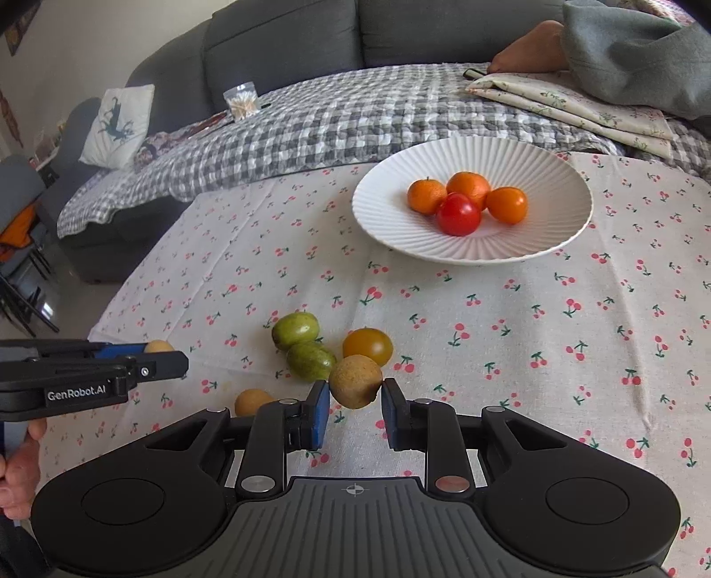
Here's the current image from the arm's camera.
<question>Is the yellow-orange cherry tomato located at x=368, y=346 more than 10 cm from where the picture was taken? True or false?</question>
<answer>True</answer>
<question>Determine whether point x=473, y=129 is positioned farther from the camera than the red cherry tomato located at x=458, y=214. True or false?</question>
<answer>True</answer>
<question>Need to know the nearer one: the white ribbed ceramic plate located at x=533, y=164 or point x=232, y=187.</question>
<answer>The white ribbed ceramic plate located at x=533, y=164</answer>
